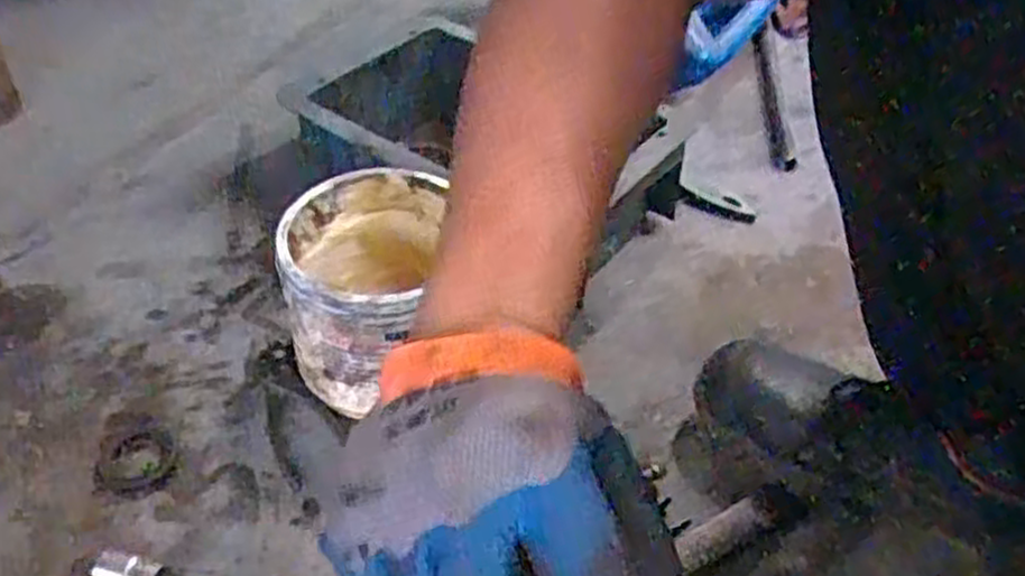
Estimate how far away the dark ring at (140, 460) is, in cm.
65.1
